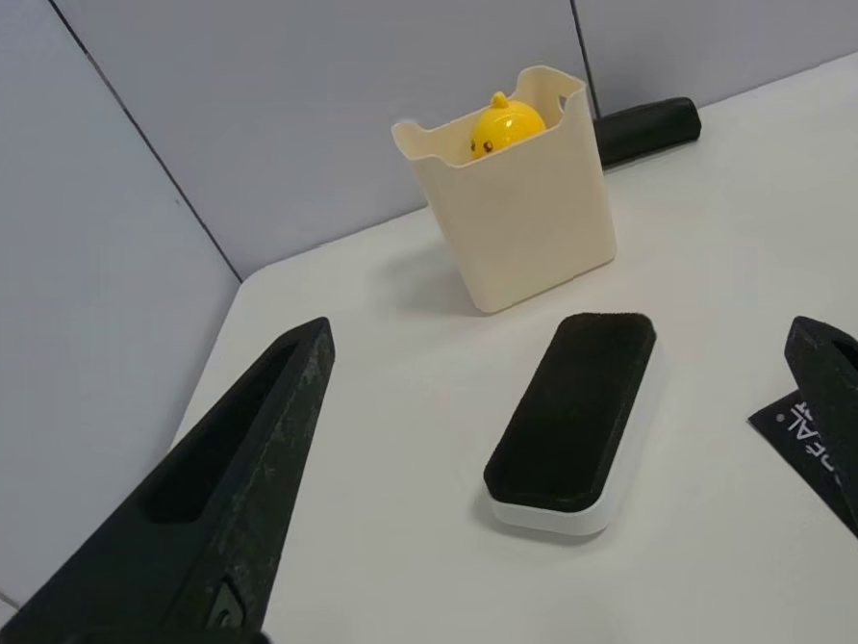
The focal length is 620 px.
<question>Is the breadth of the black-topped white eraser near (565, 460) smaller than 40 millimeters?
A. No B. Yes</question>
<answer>A</answer>
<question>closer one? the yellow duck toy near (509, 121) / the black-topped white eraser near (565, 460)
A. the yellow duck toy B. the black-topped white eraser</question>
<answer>B</answer>
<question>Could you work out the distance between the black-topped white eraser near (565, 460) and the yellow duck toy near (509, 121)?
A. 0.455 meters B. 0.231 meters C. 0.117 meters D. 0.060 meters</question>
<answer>B</answer>
